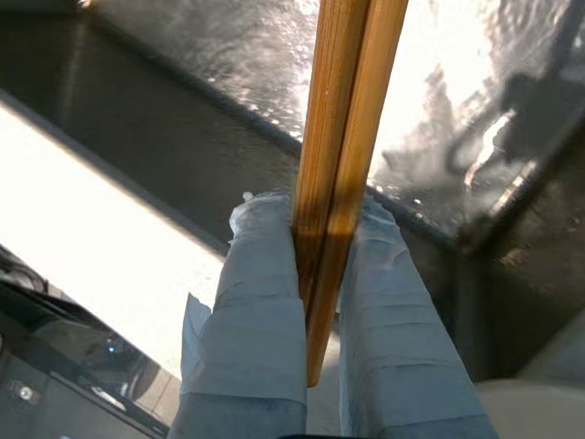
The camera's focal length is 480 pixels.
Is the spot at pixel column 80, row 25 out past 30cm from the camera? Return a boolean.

true

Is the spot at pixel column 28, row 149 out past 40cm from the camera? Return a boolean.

false

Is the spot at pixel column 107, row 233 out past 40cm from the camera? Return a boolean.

false

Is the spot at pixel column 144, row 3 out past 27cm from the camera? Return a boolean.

true

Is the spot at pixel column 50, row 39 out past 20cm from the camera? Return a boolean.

true

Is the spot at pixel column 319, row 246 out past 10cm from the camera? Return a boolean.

true

